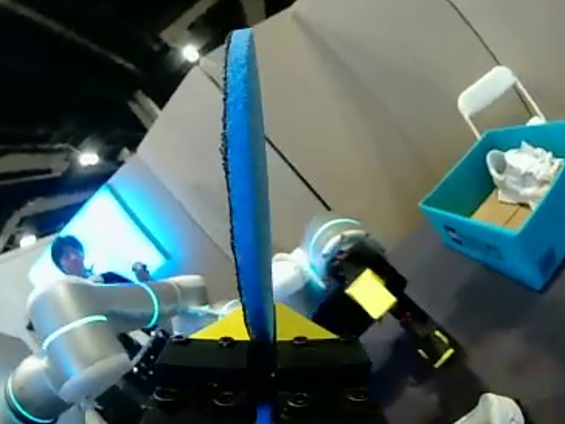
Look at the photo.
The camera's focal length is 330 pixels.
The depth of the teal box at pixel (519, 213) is 2.0 feet.
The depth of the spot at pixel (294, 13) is 5.8 feet.
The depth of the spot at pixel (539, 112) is 4.5 feet.
